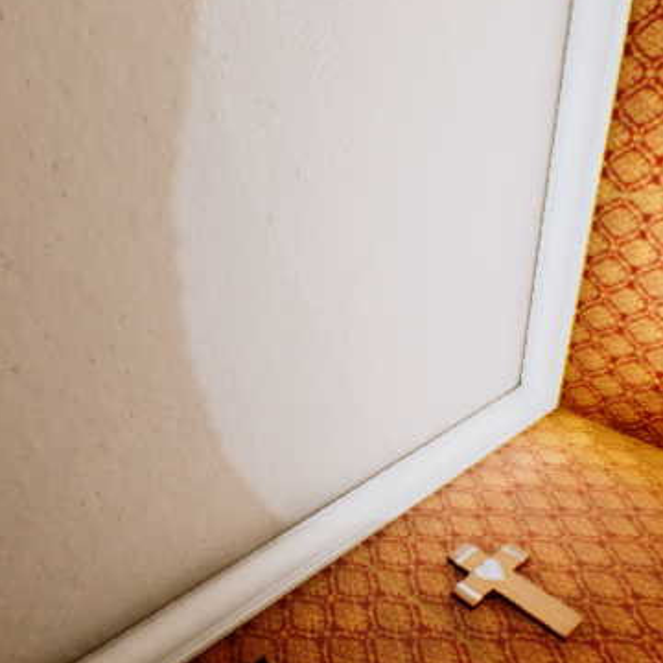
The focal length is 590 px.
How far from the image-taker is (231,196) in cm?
213

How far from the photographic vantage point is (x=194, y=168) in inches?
79.4

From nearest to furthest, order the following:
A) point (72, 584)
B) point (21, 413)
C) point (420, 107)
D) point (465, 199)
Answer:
point (21, 413) < point (72, 584) < point (420, 107) < point (465, 199)

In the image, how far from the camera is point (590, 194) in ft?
10.8

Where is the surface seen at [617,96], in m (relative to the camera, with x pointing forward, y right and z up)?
(3.10, 1.40, 1.10)

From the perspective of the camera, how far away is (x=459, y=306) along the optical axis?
3.20 m

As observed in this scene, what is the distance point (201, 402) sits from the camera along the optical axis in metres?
2.27

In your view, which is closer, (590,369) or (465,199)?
(465,199)

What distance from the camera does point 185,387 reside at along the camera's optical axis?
2201mm

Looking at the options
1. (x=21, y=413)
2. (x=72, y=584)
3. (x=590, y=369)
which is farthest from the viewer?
(x=590, y=369)

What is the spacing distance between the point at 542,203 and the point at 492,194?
19.1 inches

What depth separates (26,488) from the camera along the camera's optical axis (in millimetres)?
1898

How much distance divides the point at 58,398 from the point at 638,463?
9.93ft

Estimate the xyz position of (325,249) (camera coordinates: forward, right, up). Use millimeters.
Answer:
(2471, -24, 303)

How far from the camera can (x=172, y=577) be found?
2.40 m

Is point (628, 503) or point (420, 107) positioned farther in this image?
point (628, 503)

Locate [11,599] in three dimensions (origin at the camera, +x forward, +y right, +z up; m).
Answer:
(1.95, -1.13, -0.95)

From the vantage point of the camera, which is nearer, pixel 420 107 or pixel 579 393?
pixel 420 107

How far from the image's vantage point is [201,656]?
229 cm

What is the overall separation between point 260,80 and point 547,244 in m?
2.03

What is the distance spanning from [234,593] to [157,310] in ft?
4.39

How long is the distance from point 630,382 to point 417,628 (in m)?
1.99

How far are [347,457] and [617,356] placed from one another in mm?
1731
